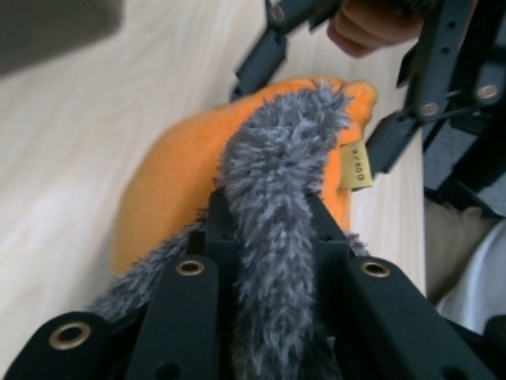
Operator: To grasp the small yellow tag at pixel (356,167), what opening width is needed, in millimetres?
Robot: ~10 mm
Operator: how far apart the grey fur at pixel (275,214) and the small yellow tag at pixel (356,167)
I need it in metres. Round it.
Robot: ~0.06 m
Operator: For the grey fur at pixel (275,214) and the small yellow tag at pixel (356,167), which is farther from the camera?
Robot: the small yellow tag
